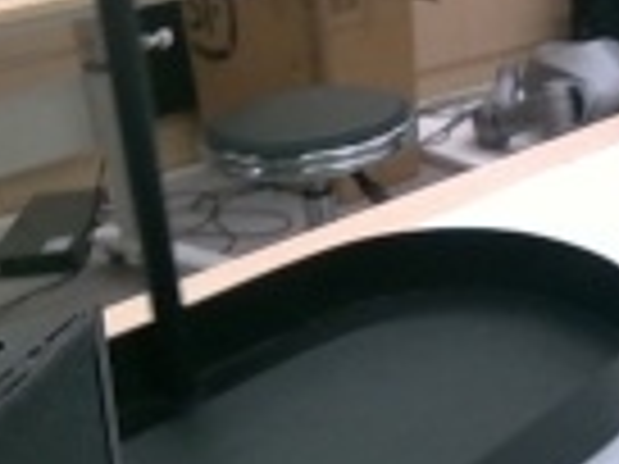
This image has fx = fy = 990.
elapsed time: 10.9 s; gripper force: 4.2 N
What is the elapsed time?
The elapsed time is 10.9 s.
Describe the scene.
A large black tray with a rounded edge sits on a pale table with a light wood-coloured edge, with a dark pole rising at the left. Beyond the table is a round, dark-topped stool with a shiny metal rim, in front of cardboard boxes. Cables and other items lie on the floor around it, and the picture is rather blurry.
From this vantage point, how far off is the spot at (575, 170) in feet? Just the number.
1.9
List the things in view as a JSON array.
["black tray", "black pole", "table", "round stool", "cardboard boxes", "cables", "flat black device", "grey object on the floor"]
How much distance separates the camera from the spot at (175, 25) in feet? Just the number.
8.4
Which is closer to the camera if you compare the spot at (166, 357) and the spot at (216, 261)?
spot at (166, 357)
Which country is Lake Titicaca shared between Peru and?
Lake Titicaca is shared between Peru and Bolivia.
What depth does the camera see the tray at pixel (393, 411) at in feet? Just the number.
1.1
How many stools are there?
There is one stool in view.
